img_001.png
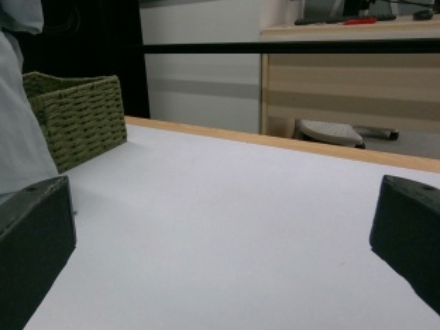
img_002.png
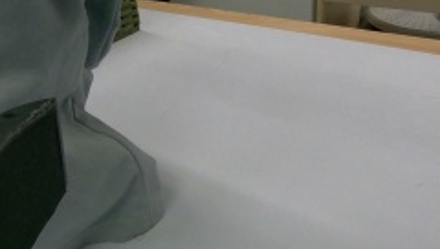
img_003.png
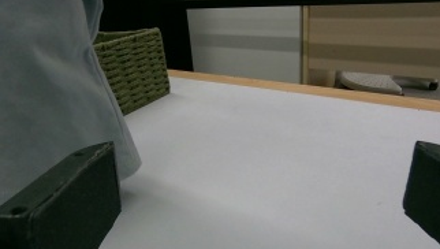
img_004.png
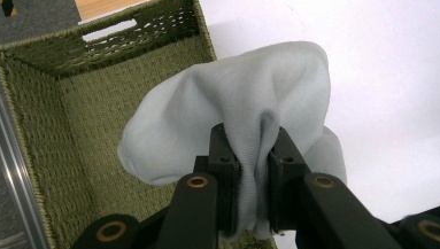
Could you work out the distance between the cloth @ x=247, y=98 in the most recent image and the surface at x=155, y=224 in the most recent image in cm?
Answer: Around 5.2 cm
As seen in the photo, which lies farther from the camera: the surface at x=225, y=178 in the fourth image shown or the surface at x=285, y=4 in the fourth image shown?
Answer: The surface at x=285, y=4 in the fourth image shown
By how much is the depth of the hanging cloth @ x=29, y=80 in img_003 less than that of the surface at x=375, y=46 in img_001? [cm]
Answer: 76.3 cm
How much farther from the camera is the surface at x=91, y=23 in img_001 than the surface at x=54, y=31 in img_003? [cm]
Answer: 123.9 cm
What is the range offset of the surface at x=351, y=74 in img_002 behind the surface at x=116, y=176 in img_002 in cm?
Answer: Around 17.7 cm
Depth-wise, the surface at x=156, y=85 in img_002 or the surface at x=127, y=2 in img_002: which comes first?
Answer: The surface at x=156, y=85 in img_002
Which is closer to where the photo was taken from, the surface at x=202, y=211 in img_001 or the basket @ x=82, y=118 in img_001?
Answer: The surface at x=202, y=211 in img_001
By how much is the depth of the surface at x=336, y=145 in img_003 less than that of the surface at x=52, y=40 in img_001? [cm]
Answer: 105.6 cm
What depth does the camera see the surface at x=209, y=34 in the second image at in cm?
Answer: Around 52.7 cm
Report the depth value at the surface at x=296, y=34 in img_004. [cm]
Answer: Around 42.6 cm
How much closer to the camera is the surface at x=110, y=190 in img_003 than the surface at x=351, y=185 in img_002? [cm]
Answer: 18.6 cm
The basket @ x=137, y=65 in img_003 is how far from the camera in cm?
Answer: Around 50.4 cm
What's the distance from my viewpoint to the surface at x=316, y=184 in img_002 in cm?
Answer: Around 27.7 cm
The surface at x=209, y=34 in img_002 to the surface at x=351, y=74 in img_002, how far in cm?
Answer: Around 20.5 cm
